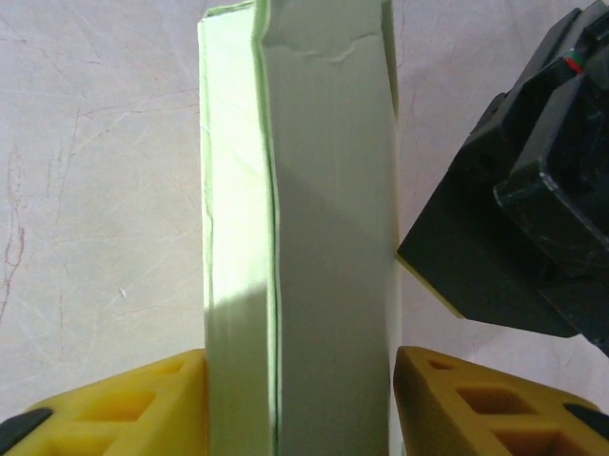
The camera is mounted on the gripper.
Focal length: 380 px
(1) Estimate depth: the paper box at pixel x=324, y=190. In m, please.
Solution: That's 0.080 metres.
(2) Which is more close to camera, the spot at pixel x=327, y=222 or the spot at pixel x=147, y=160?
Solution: The spot at pixel x=327, y=222 sits closer.
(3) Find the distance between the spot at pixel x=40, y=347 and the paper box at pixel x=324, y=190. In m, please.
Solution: They're about 0.116 metres apart.
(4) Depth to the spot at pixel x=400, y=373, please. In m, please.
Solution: It's about 0.089 metres away.
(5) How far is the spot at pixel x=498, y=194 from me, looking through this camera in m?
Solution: Approximately 0.068 metres.
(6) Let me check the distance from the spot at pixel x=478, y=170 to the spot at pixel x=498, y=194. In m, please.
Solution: Straight line: 0.030 metres.
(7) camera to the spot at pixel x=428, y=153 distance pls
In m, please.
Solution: It's 0.215 metres away.
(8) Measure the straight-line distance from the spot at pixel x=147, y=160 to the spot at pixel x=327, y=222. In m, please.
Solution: About 0.094 metres, straight-line.
